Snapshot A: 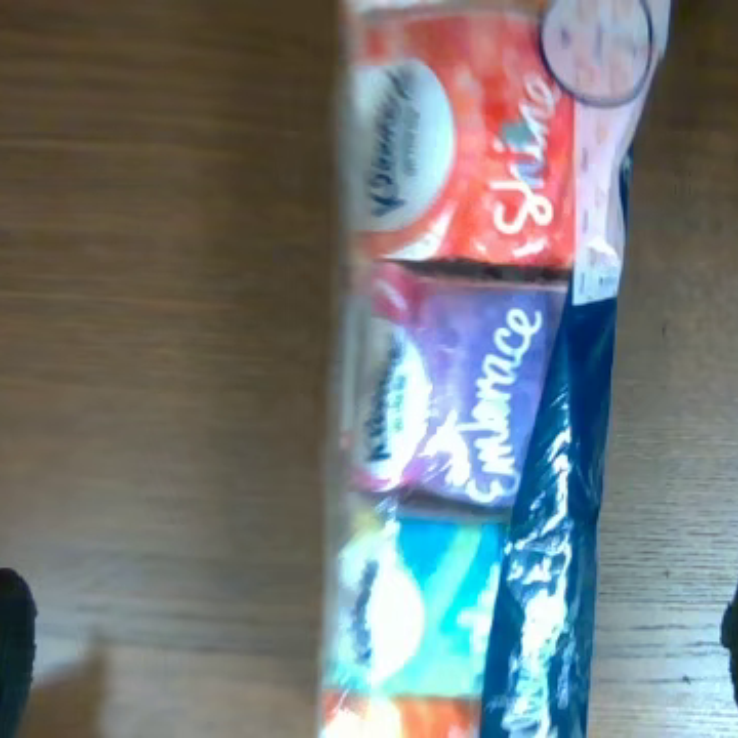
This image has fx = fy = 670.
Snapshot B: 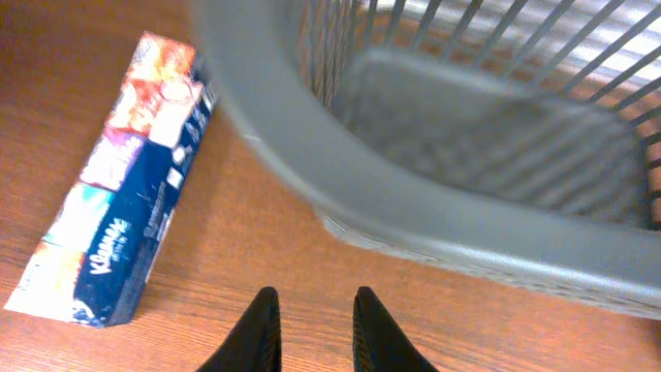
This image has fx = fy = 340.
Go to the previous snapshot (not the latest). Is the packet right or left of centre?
Right
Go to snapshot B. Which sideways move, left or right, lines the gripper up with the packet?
Left
